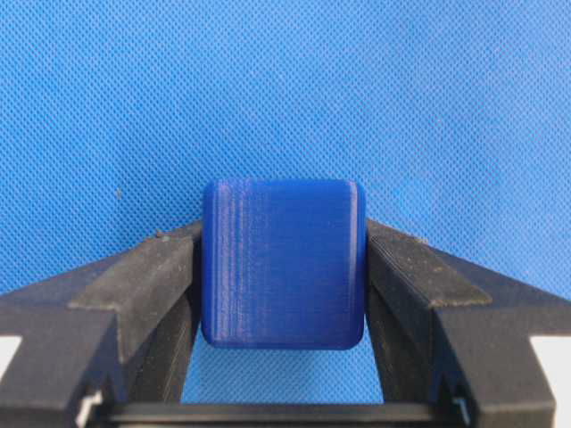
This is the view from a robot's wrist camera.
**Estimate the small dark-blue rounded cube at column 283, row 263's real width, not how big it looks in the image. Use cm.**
about 3.8 centimetres

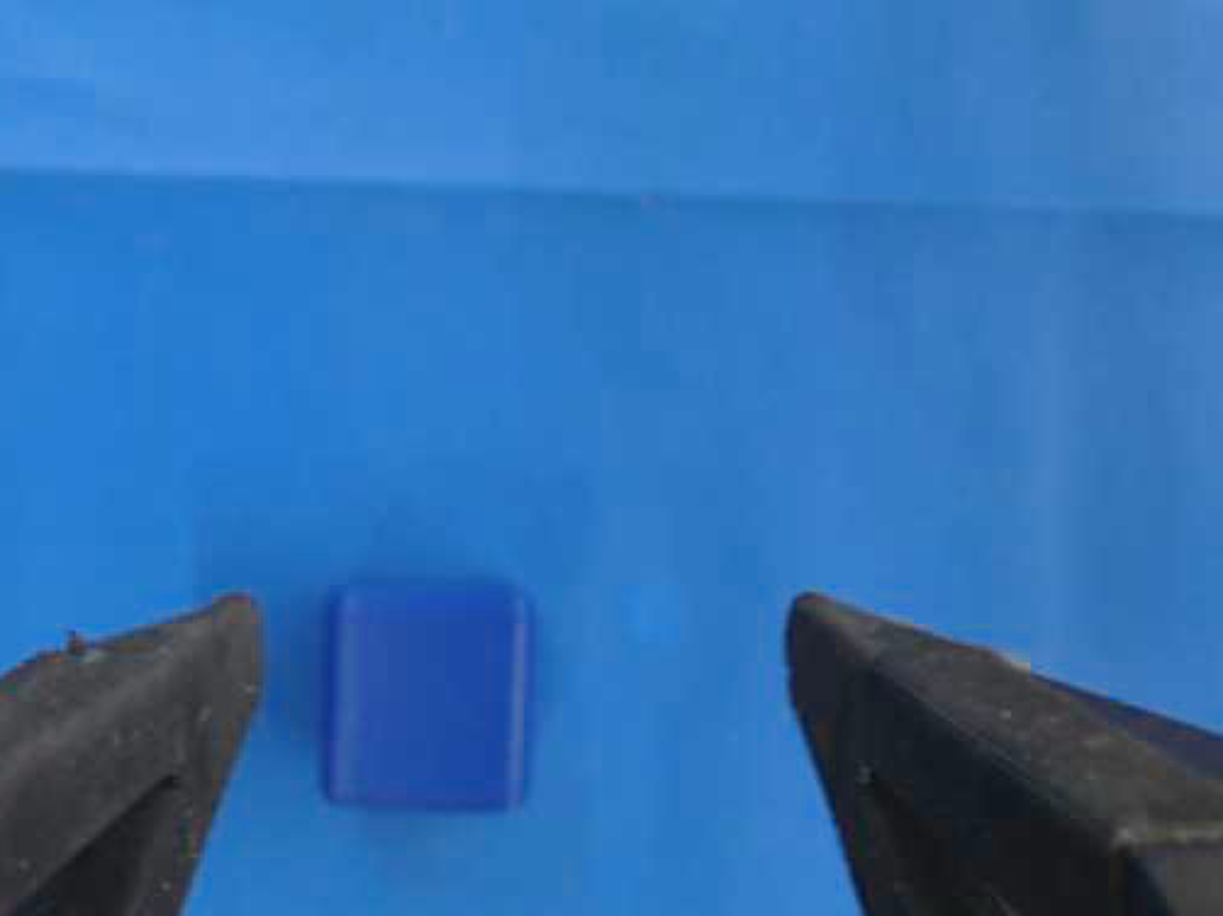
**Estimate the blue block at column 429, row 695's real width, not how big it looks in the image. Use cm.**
about 3.8 centimetres

